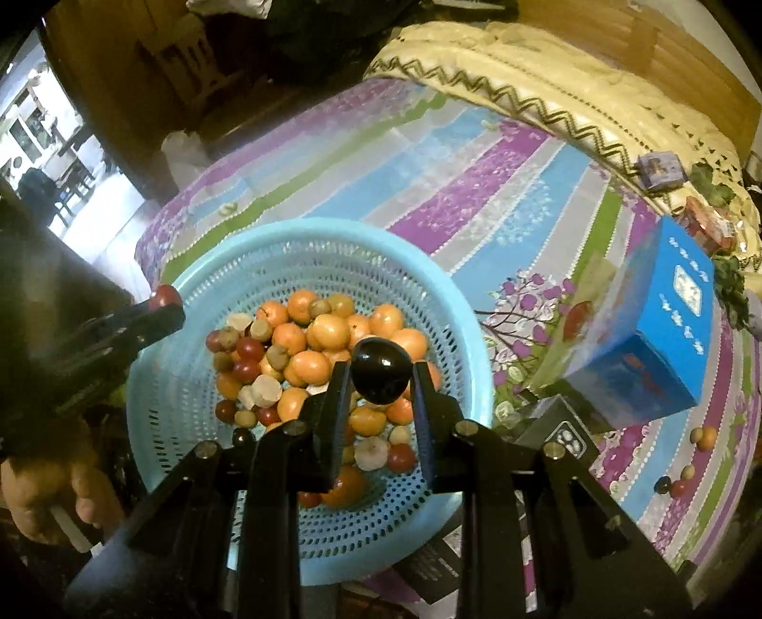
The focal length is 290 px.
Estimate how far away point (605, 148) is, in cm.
43.1
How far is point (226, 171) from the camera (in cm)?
53.2
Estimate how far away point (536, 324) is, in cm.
32.5
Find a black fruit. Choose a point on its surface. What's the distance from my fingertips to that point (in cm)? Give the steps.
Where the fingertips would meet: pixel (378, 383), depth ≈ 12.9 cm
Black fruit: pixel (381, 374), depth ≈ 11.1 cm
Ahead = object depth − fingertip depth = 11.1 − 12.9 = -1.8 cm
Right of the fingertips ≈ 0.1 cm
Down from the fingertips ≈ -0.9 cm
Straight-line distance = √(ahead² + right² + down²) = √((-1.8)² + 0.1² + (-0.9)²) = 2.0 cm
